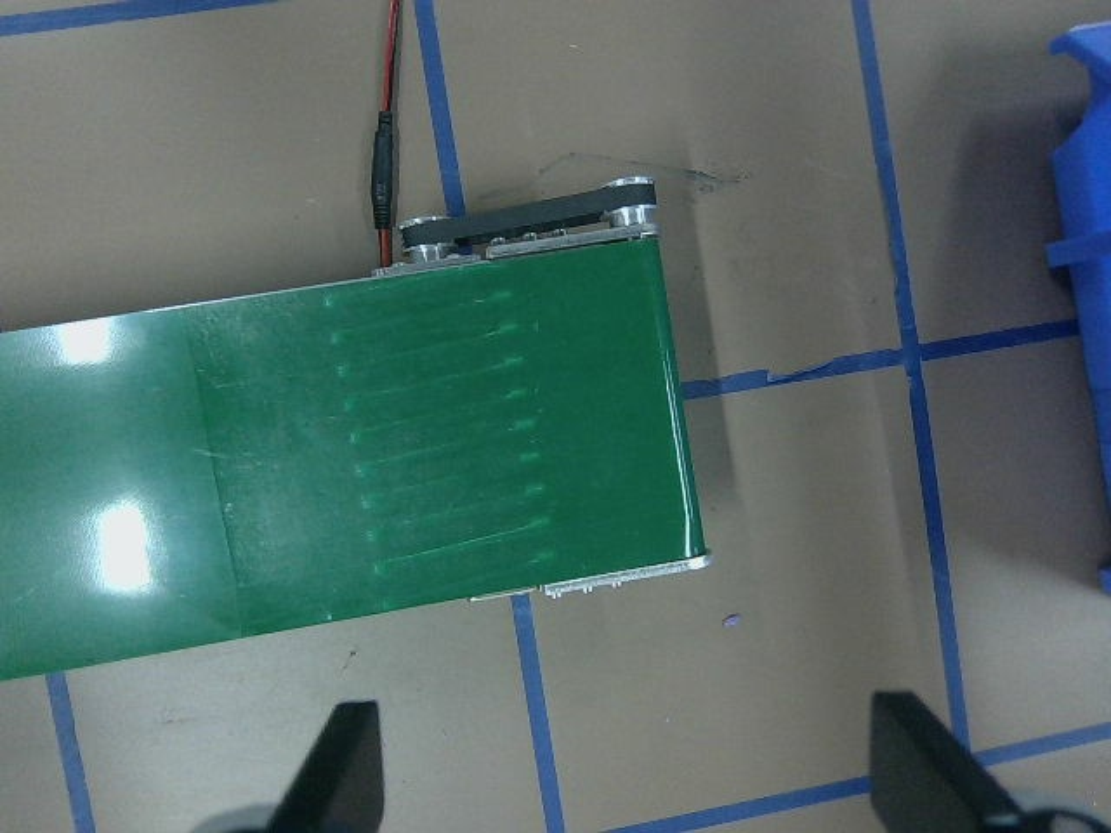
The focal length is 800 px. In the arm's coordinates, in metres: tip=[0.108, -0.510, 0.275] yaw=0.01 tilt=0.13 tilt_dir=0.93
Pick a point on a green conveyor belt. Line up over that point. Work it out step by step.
Green conveyor belt: at (261, 464)
Spot straight below the gripper: (551, 551)
Gap right in the picture ≈ -0.129 m
Gap up in the picture ≈ 0.043 m
Picture right, in the arm's axes = (cos(yaw), sin(yaw)) = (cos(0.01), sin(0.01)) = (1.000, 0.010)
Picture up, in the arm's axes = (-sin(yaw), cos(yaw)) = (-0.010, 1.000)
Move = gap right × picture right + gap up × picture up = -0.129 × (1.000, 0.010) + 0.043 × (-0.010, 1.000) = (-0.129, 0.042) m
Target = tip + move = (0.108, -0.510) + (-0.129, 0.042) = (-0.021, -0.468) m
Length of the move = √((-0.129)² + 0.042²) = 0.136 m
Lined up before moving (within 0.02 m)? 0.136 ≥ 0.02, so no
